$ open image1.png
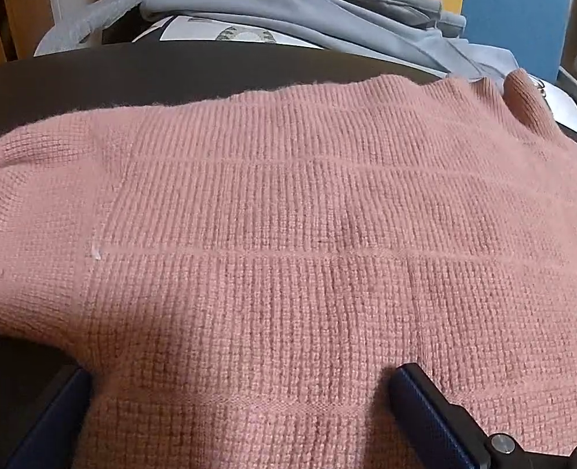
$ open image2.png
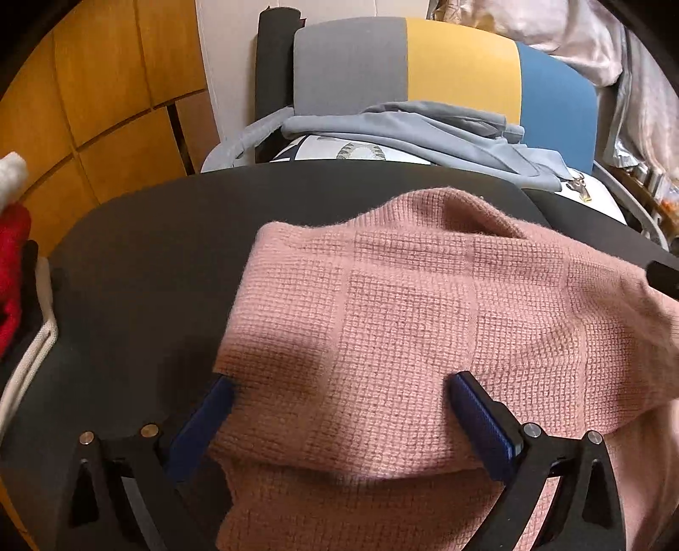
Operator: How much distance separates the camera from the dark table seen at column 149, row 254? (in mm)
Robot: 199
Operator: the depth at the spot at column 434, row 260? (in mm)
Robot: 130
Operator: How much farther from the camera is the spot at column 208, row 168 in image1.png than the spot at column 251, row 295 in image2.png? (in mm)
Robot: 27
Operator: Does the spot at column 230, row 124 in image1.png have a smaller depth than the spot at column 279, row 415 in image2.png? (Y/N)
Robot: N
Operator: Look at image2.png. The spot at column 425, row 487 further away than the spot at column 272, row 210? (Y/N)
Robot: N
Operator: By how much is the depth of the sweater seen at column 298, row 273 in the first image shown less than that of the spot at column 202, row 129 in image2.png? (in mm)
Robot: 701
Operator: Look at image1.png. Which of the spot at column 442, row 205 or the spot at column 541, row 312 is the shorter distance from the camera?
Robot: spot at column 541, row 312
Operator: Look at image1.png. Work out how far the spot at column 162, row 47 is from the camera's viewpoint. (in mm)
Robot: 287
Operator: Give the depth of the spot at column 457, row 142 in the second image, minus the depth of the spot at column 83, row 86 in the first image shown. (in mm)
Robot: 262
